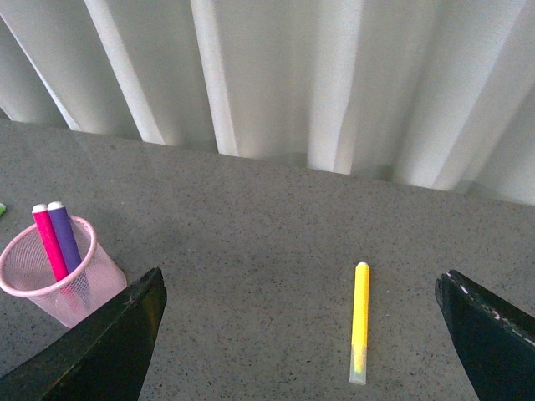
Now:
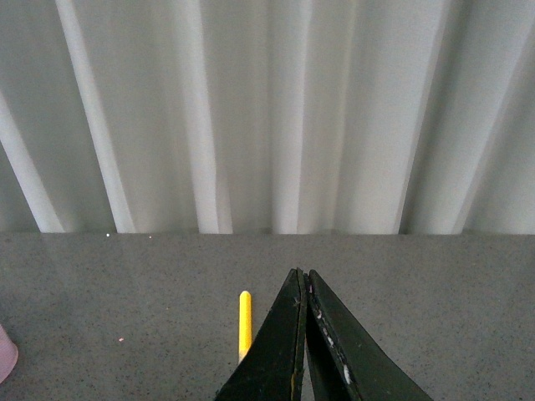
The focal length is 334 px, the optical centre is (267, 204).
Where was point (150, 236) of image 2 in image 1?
[254, 162]
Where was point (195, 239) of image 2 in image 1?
[304, 175]
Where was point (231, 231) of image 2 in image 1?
[346, 170]
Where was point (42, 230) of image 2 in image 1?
[143, 139]
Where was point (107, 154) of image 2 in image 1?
[215, 66]
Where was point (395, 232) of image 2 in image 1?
out of view
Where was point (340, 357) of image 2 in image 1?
on the gripper
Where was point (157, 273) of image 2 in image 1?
[261, 215]
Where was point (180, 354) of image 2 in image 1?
[284, 326]
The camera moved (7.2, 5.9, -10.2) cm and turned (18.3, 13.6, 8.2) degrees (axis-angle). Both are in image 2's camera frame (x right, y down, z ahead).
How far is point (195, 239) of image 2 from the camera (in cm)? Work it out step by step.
Same point in image 1: (304, 175)
Lens distortion: small
With the camera's turn undone = (304, 175) rotated by (-18.3, -13.6, -8.2) degrees = (227, 284)
Shift in y = 284 - 239 = 45 px
Pixels from centre = 284 - 204 = 80 px
Depth = (focal length * move down - pixels from centre * move ahead) / shift = (334 * 5.9 - 80 * (-10.2)) / 45 = (1970.6 - (-816)) / 45 = 2786.6 / 45 = 61.9 cm
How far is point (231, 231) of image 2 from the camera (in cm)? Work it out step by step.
Same point in image 1: (346, 170)
Lens distortion: small
With the camera's turn undone = (346, 170) rotated by (-18.3, -13.6, -8.2) degrees = (268, 272)
Shift in y = 272 - 231 = 41 px
Pixels from centre = 272 - 204 = 68 px
Depth = (focal length * move down - pixels from centre * move ahead) / shift = (334 * 5.9 - 68 * (-10.2)) / 41 = (1970.6 - (-693.6)) / 41 = 2664.2 / 41 = 65.0 cm
